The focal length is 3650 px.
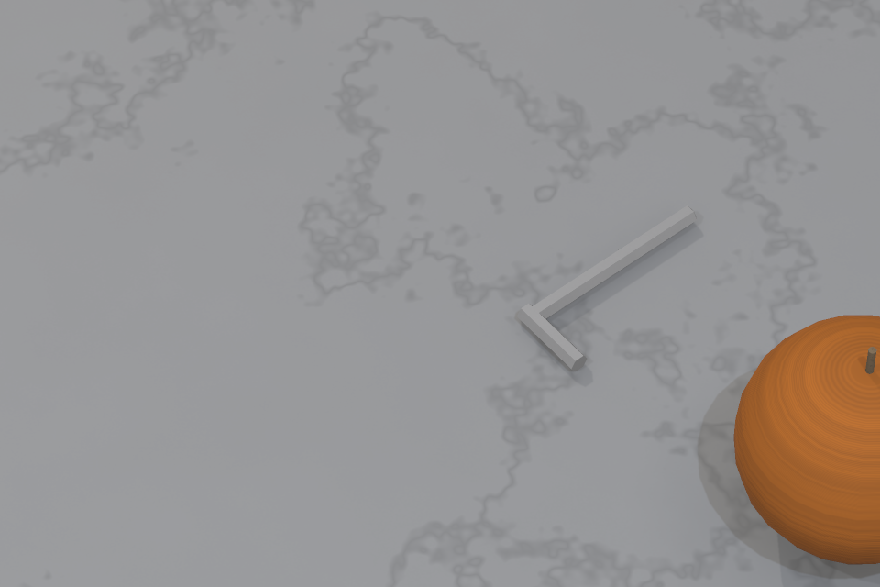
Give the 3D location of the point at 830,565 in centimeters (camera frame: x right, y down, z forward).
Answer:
(12.1, 8.4, 113.3)

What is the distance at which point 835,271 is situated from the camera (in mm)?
1204

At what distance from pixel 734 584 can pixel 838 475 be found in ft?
0.21

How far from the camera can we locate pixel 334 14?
1.27 metres

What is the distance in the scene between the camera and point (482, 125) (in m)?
1.24

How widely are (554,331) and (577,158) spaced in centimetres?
7.9

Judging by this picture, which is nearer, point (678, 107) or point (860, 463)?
point (860, 463)

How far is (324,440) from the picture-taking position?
3.816 ft

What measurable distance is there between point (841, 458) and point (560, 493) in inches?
4.20

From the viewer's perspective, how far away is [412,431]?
1.17 m

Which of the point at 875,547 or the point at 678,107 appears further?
the point at 678,107

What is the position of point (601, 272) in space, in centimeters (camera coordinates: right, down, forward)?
(5.3, -0.7, 119.7)

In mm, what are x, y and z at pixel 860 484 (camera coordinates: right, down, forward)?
(125, 57, 1082)

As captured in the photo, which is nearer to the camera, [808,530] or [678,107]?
[808,530]

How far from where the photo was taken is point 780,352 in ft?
3.64

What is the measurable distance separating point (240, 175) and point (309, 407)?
100 millimetres

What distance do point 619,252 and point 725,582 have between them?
0.424 feet

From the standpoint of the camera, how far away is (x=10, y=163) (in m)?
1.23

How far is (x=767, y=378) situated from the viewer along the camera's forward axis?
110.4cm

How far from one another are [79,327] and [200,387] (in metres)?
0.05

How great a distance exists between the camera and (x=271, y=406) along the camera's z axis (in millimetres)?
1171
